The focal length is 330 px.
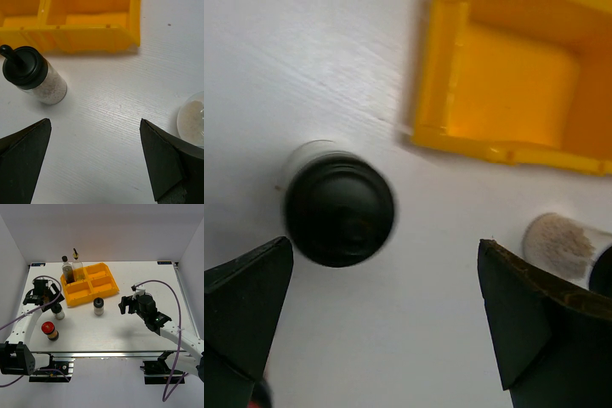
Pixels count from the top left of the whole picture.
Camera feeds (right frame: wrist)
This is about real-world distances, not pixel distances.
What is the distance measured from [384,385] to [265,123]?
285 mm

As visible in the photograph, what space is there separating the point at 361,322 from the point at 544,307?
26.7 cm

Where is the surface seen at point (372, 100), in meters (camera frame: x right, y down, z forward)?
(-0.029, -0.085, 0.274)

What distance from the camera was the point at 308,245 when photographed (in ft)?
0.57

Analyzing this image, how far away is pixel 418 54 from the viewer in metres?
0.28

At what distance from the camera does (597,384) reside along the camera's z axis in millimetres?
65

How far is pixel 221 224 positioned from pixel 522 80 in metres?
0.29

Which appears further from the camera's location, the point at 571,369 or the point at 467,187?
the point at 467,187

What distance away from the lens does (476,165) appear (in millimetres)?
321

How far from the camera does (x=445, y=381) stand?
1.232ft

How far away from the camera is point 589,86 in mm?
315

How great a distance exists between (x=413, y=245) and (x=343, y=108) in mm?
141

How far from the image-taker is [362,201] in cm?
17.6

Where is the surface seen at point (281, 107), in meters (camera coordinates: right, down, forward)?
(-0.097, -0.074, 0.253)

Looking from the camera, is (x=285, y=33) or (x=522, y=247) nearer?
(x=285, y=33)

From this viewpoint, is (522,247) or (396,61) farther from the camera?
(522,247)

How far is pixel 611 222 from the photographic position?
40.1 cm
